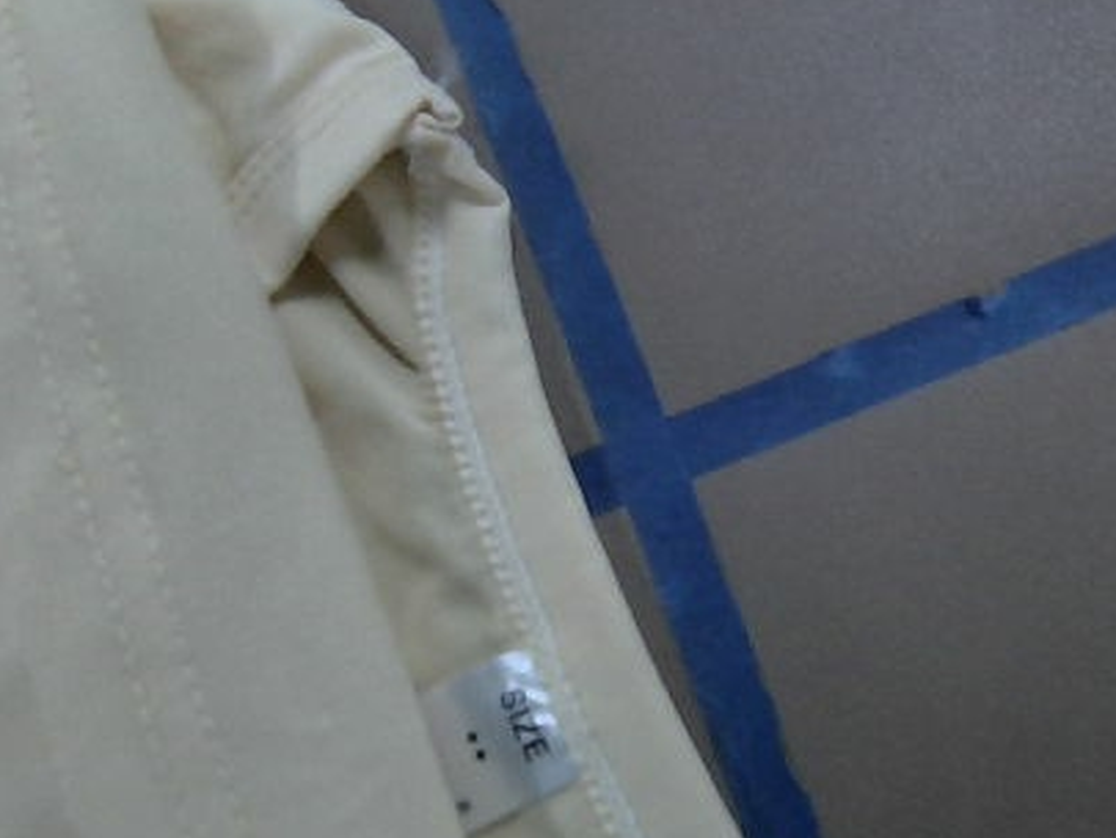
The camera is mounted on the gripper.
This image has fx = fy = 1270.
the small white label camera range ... 18 centimetres
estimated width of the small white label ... 2 centimetres
